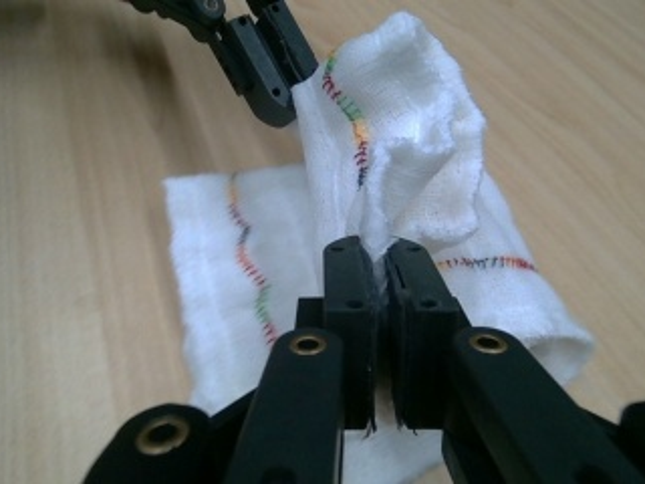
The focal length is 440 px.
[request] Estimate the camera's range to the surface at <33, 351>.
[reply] The surface at <33, 351> sits about 6.4 inches away.
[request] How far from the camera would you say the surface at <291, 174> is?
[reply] About 8.6 inches from the camera.
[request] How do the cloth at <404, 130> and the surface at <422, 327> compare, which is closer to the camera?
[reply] The surface at <422, 327> is closest.
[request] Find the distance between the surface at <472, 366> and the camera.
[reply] Looks like 2.5 inches.
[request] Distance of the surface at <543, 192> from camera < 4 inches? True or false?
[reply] False
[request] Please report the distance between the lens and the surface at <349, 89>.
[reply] It's 5.4 inches away.
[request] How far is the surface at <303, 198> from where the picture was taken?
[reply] It's 8.3 inches away.
